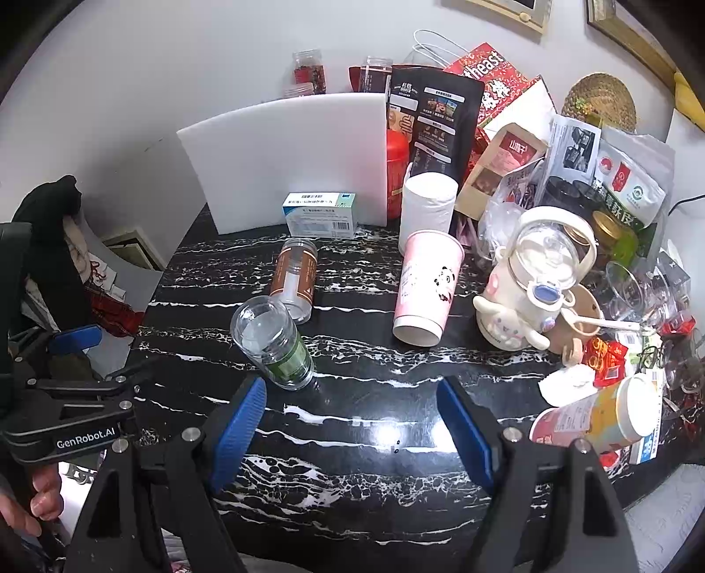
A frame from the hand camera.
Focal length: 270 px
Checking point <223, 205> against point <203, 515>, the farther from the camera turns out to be point <223, 205>.
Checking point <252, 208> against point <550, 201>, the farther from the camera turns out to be point <252, 208>.
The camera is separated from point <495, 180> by 13.9 in.
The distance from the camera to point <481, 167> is 13.5 in.
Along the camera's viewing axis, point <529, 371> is 12.3 in out.
